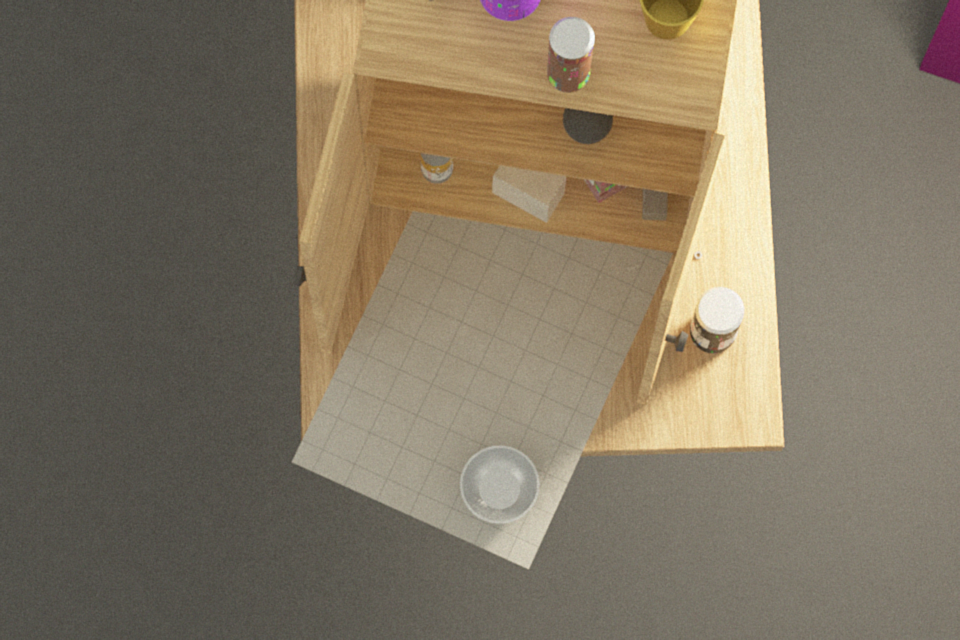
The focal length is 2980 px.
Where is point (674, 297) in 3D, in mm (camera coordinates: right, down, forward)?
(236, -27, 3618)

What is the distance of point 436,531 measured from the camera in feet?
16.198

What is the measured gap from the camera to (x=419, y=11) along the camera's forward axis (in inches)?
145.99

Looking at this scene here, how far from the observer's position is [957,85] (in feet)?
16.852

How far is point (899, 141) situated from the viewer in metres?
5.111

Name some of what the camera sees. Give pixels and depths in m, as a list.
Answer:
- bowl [499, 484]: 4.131 m
- block [654, 205]: 4.201 m

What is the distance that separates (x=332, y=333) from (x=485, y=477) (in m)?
0.292

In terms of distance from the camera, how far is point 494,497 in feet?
13.537

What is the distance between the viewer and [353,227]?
4.096m

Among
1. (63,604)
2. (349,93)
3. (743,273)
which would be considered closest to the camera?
(349,93)

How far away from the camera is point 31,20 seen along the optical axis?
5158 millimetres

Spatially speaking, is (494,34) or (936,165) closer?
(494,34)

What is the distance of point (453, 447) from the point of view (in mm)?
4148

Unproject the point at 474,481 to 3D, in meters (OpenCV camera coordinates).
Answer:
(-0.008, 0.223, 4.126)

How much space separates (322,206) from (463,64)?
0.814 ft

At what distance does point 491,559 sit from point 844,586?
58.4 cm

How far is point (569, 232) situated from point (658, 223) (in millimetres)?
127

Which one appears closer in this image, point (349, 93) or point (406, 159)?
point (349, 93)
